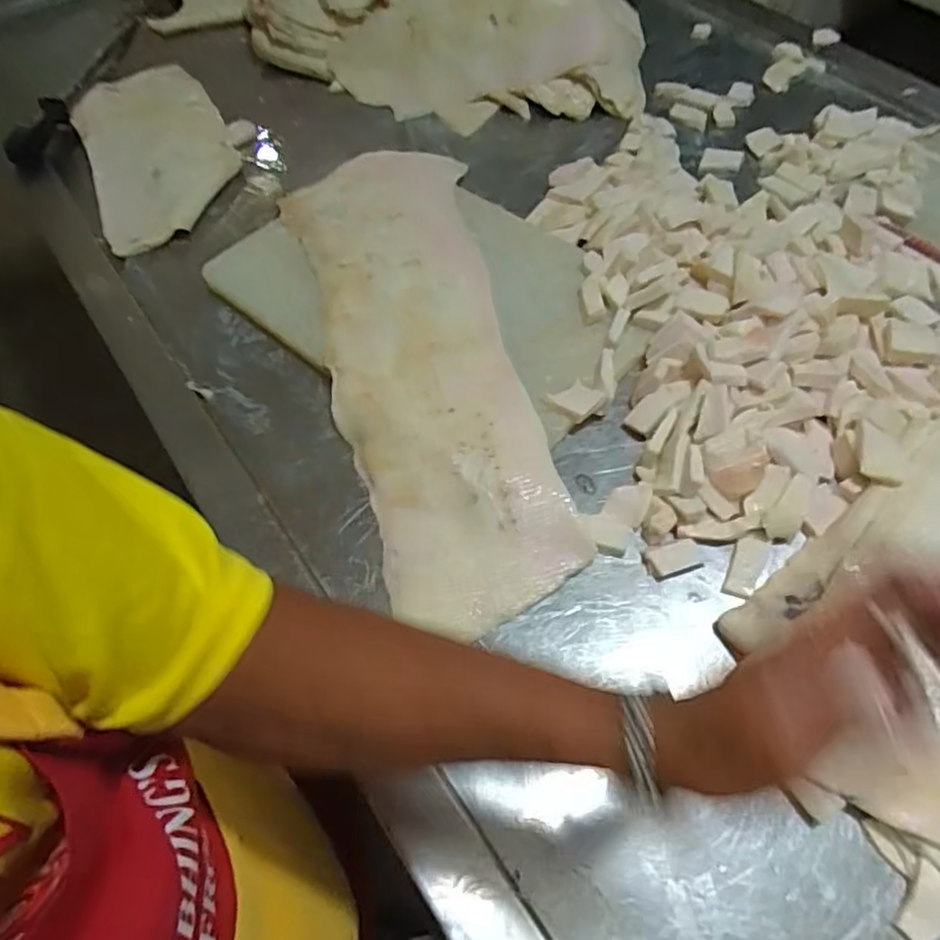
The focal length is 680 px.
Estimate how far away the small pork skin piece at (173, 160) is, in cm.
85.8
